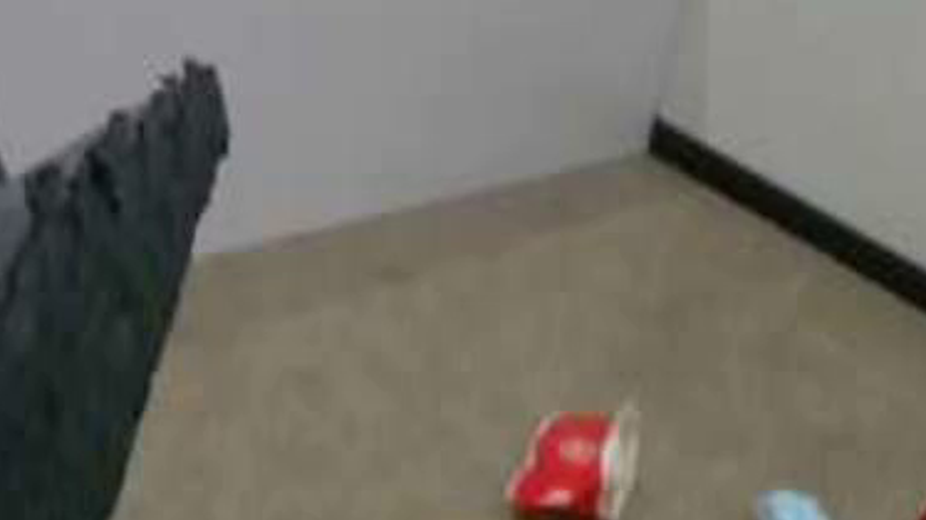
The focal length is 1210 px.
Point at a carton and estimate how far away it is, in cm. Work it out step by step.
Position in the image: (575, 466)
Edges: (520, 463), (634, 470)
Size in the image = sqrt((634 - 520)**2 + (470 - 463)**2) = 114 px
Real size ~ 10.6 cm
Distance = focal length * real size / size in the image = 1210 * 10.6 / 114 = 112.5 cm
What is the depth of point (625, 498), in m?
1.134
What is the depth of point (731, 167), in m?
1.997
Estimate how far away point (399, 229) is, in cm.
151.8
